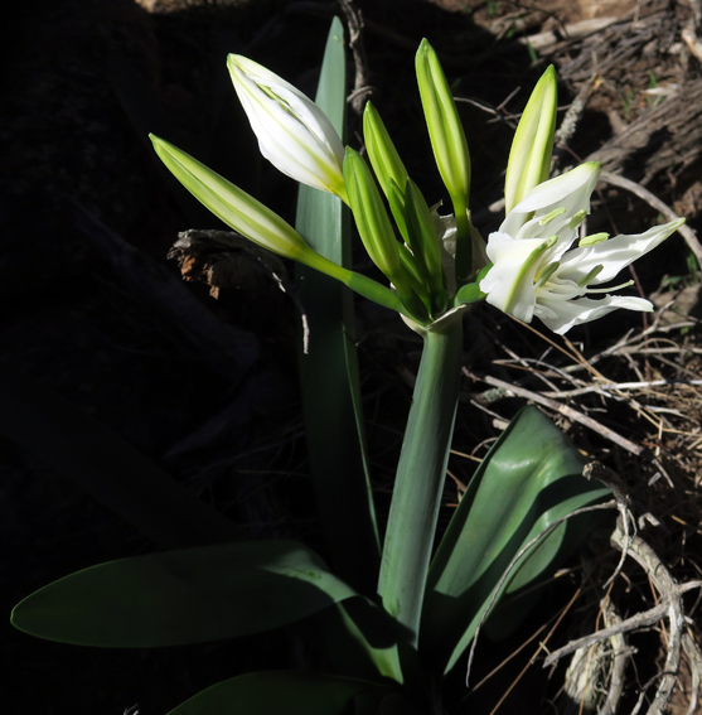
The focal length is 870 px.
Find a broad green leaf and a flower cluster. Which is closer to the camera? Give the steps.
Broad green leaf: pixel (335, 366), depth ≈ 57.7 cm
Flower cluster: pixel (429, 237), depth ≈ 40.7 cm
Comparison: 40.7 < 57.7
Closer to the camera: flower cluster
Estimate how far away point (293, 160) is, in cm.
42.4
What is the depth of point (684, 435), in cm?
69.1
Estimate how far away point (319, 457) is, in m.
0.585
